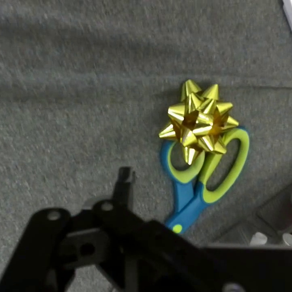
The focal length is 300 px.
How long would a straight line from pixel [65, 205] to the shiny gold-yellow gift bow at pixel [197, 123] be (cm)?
~13.6cm
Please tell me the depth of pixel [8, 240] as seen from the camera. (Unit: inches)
~10.3in
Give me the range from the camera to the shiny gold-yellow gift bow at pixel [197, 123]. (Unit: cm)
~25.0cm
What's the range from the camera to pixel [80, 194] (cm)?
~26.7cm
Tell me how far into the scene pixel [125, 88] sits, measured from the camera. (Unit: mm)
~249mm
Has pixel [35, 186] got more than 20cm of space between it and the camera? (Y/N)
Y
